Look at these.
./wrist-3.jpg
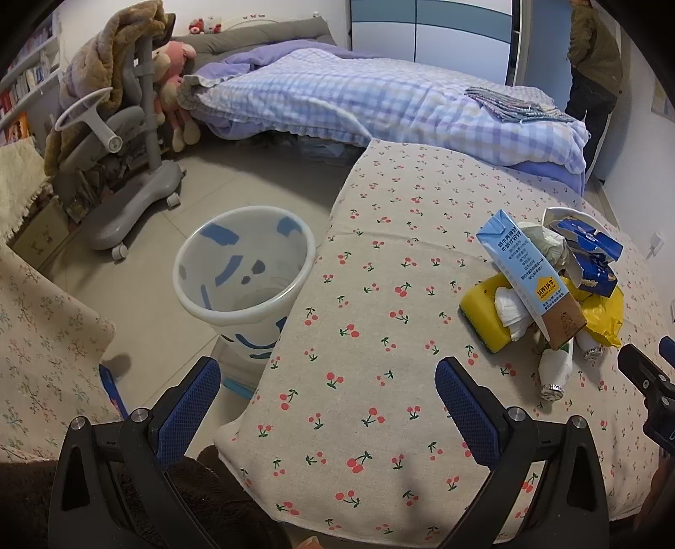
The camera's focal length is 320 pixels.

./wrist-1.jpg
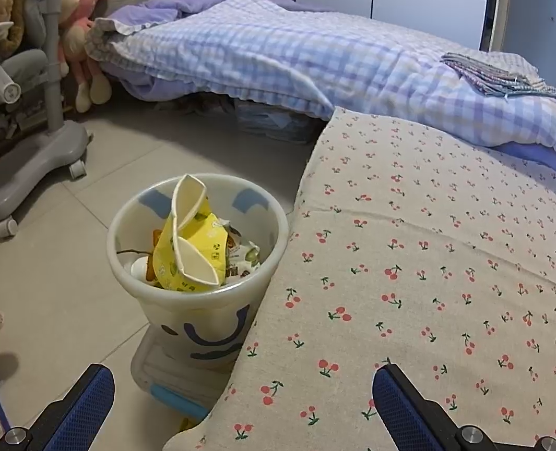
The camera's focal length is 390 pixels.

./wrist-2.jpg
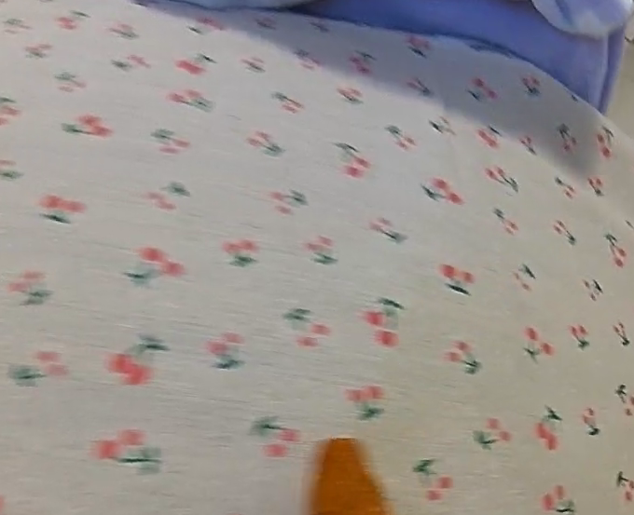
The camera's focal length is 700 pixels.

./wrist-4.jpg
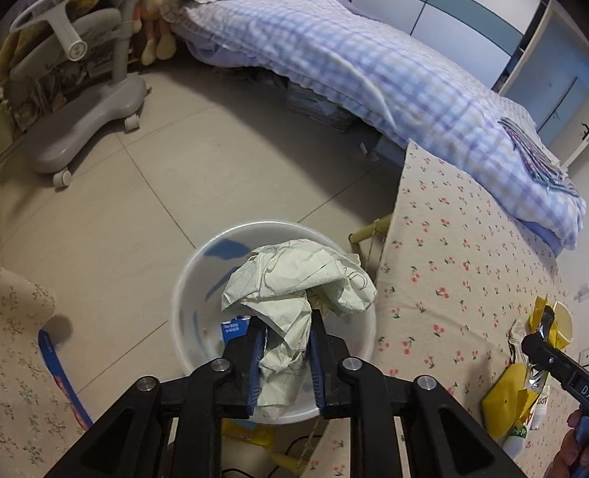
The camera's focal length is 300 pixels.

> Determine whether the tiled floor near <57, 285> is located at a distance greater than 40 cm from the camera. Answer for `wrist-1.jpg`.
yes
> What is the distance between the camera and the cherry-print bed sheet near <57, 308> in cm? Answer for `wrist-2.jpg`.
17.5 cm
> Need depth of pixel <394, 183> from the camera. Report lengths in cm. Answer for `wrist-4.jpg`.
81.8 cm
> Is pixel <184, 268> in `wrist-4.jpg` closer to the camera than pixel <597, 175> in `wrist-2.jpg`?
yes
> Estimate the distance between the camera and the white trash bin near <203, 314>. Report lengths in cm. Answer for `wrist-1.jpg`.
28.2 cm
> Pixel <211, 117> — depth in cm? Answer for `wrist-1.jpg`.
126.6 cm
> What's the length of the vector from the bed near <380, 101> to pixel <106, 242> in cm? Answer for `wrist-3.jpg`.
103.7 cm
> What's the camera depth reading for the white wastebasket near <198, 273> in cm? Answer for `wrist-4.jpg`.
21.7 cm
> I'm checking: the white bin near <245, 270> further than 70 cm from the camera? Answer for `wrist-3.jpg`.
no
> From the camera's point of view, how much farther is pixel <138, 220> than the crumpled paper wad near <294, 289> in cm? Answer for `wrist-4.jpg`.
44.5 cm
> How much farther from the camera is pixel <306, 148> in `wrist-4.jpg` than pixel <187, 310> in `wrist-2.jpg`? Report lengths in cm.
60.5 cm
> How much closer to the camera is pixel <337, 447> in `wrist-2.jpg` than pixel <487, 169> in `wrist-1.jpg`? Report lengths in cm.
27.2 cm
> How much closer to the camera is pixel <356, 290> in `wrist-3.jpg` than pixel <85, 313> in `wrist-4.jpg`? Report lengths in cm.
14.4 cm
